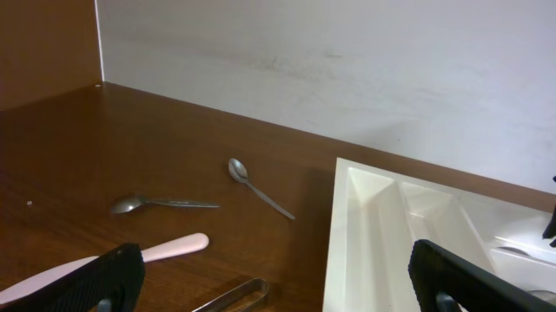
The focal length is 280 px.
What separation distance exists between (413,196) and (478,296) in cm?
37.4

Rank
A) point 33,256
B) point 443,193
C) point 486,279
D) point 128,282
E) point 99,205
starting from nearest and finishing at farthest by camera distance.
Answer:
point 486,279 < point 128,282 < point 33,256 < point 99,205 < point 443,193

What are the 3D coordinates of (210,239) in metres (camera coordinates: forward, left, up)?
(0.320, 0.078, -0.094)

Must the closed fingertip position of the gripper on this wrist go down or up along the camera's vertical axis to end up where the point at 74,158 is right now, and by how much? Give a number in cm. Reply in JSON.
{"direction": "up", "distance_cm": 3.2}

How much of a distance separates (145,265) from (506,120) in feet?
2.038

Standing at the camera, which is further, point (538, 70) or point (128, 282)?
point (538, 70)

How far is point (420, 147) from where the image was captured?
22.59 inches

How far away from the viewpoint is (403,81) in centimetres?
52.9

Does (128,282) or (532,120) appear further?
(532,120)

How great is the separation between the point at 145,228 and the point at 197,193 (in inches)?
3.34

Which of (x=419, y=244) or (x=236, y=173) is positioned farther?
(x=236, y=173)

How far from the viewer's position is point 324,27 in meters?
0.525

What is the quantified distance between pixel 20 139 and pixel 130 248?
0.487 meters

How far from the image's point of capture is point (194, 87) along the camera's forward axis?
2.138 feet

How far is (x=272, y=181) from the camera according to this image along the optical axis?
44.1 cm

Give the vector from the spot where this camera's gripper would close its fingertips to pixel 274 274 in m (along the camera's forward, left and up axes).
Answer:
(0.199, 0.004, -0.089)

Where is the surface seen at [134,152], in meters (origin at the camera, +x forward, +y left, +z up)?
(0.445, 0.230, 0.006)

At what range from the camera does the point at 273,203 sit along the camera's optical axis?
0.393 metres

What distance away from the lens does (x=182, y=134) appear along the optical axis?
0.522 metres

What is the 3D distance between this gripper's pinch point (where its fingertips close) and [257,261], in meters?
0.225

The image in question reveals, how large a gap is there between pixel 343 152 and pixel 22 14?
651 mm

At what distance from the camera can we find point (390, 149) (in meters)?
0.592

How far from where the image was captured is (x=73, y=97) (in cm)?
58.8

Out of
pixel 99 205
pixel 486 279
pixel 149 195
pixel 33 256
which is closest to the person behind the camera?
pixel 486 279

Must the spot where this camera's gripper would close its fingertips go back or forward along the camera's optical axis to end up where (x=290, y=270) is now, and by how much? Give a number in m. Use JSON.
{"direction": "forward", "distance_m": 0.207}

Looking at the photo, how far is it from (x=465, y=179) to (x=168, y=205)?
542 millimetres

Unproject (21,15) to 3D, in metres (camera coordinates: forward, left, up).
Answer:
(0.510, 0.470, 0.259)
